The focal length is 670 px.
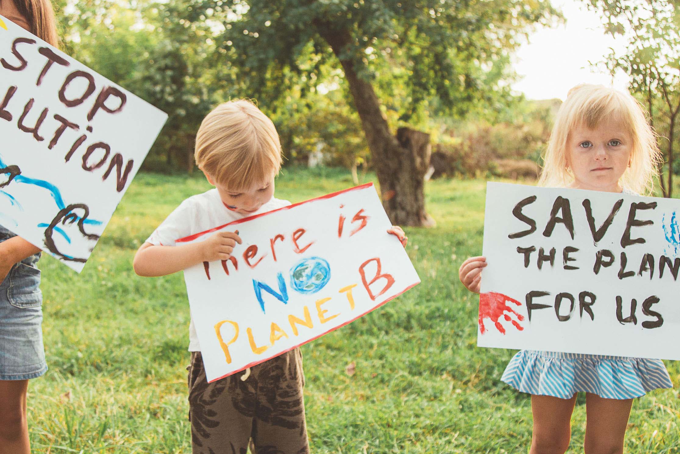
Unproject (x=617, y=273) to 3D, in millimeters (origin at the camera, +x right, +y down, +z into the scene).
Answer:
(858, 146, 2158)

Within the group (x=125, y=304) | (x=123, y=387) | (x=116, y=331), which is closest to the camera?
(x=123, y=387)

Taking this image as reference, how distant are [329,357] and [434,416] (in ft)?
3.52

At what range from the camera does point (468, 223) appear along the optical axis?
39.0 feet

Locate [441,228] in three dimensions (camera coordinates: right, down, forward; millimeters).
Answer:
(1593, 39, 10856)

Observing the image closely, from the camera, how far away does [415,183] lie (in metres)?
11.0

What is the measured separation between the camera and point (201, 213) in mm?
2054

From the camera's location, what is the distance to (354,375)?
164 inches

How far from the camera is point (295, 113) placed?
12.0m

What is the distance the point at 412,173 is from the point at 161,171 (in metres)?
15.0

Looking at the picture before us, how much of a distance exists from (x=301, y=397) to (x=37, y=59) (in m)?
1.31

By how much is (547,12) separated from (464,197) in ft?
23.1

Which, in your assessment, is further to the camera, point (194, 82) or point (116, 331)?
point (194, 82)

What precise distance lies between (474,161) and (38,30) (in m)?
24.5

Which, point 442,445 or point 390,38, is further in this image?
point 390,38

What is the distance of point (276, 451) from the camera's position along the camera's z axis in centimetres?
212

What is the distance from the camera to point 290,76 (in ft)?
36.0

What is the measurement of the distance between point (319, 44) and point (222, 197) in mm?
8359

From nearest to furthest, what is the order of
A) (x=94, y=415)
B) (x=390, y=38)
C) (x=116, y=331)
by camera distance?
(x=94, y=415), (x=116, y=331), (x=390, y=38)

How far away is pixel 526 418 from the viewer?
3.57 metres

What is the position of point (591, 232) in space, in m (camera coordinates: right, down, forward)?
(0.77, 0.02, 2.15)

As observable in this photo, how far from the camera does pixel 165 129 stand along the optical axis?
23.3m

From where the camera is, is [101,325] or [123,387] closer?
[123,387]
